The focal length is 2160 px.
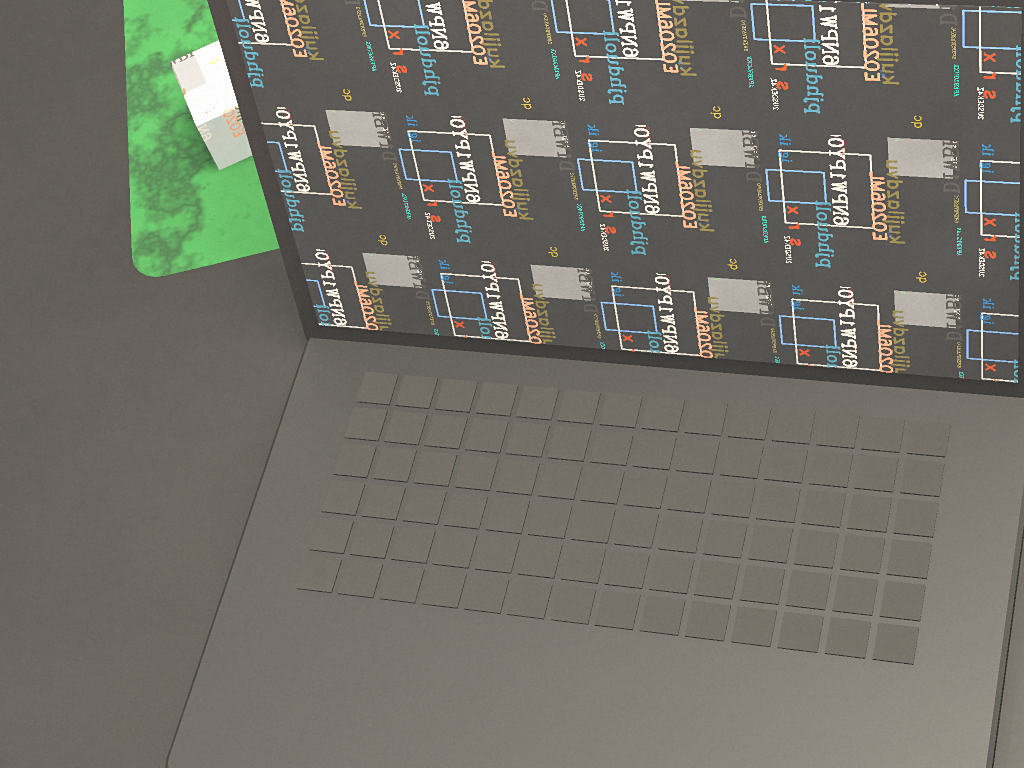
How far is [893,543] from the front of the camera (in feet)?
2.879

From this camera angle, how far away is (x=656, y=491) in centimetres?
91.5

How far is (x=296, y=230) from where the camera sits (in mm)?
953

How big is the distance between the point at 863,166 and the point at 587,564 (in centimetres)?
20.1

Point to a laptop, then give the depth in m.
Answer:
(631, 386), 0.947 m

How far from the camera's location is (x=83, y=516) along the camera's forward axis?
98.8 cm

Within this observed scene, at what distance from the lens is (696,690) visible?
86.2 cm

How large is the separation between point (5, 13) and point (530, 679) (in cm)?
52.6

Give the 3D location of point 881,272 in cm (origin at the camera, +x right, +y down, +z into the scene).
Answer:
(15.0, -4.5, 87.6)

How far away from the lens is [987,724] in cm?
82.8

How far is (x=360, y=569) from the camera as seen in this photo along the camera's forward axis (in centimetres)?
92.5

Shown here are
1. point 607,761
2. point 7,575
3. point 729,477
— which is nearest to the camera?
point 607,761

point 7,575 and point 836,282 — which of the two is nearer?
point 836,282

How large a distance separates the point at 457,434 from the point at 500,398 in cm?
2.5

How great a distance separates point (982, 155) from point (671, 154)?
0.402 feet

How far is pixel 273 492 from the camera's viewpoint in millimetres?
958

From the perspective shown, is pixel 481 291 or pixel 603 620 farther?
pixel 481 291

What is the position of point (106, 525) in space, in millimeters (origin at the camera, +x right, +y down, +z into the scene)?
(-184, 64, 982)
